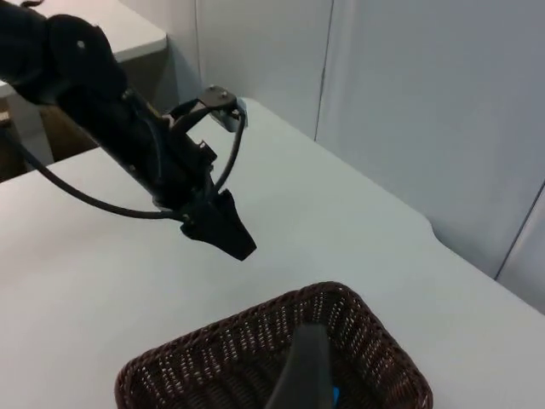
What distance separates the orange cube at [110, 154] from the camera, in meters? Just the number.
Not visible.

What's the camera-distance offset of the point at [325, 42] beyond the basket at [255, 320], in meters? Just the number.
0.258

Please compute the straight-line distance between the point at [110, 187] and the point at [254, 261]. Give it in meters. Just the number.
0.282

